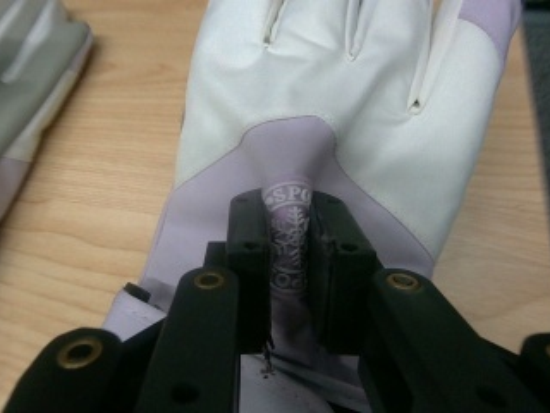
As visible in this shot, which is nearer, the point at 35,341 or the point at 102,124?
the point at 35,341

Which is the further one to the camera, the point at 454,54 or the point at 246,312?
the point at 454,54

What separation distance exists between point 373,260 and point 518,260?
4.27 inches

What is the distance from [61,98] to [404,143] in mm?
184

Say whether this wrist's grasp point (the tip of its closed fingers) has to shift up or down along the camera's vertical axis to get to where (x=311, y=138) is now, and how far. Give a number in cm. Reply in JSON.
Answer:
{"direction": "up", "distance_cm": 2.3}

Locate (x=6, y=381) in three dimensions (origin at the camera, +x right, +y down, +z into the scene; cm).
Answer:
(-11.1, 7.2, 14.6)

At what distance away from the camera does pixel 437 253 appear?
0.428ft

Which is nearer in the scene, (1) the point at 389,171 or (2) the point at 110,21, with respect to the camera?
(1) the point at 389,171

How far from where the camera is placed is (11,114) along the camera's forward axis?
17.7 centimetres

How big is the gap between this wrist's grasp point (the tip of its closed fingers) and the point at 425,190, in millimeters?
47

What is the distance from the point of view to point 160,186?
0.593ft

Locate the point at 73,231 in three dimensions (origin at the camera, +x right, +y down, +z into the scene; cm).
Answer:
(-9.8, 1.2, 17.4)

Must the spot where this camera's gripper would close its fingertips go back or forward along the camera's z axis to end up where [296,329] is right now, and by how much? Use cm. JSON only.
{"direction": "back", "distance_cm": 2.7}

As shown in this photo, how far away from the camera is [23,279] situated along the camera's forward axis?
165 mm

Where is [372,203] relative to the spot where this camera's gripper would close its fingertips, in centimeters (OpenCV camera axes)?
(2.9, -0.7, 0.4)

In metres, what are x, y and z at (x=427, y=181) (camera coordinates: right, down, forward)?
(0.046, -0.008, 0.117)

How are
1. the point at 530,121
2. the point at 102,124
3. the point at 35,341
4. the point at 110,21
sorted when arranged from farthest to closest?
1. the point at 110,21
2. the point at 102,124
3. the point at 530,121
4. the point at 35,341

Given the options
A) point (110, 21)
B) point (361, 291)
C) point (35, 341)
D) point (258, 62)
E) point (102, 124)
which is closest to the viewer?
point (361, 291)

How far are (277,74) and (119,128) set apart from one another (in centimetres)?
13.1

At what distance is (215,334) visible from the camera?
56 millimetres

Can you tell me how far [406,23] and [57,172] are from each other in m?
0.18

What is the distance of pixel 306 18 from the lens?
0.363 feet

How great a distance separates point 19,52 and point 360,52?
201mm

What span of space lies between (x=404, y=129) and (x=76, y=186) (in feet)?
0.52

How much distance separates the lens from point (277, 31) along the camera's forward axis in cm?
11.0

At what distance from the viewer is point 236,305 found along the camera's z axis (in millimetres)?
63

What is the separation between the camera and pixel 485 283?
0.486 ft
